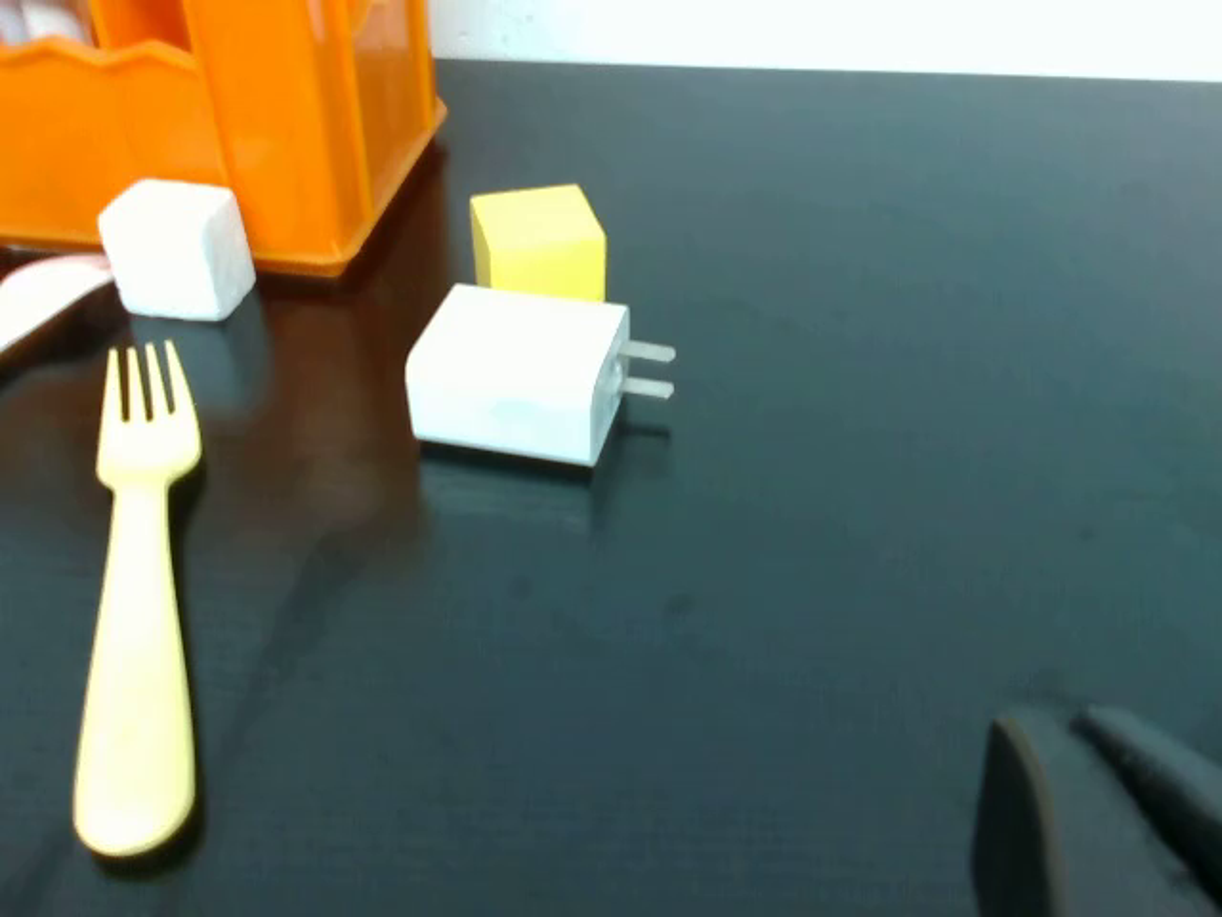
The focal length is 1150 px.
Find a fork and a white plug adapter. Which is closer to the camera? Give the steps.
Fork: at (134, 797), depth ≈ 23.4 cm
White plug adapter: at (520, 373), depth ≈ 30.5 cm
Comparison: 23.4 < 30.5
Answer: fork
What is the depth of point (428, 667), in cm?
26.6
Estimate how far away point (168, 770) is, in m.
0.24
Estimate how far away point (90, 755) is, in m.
0.24
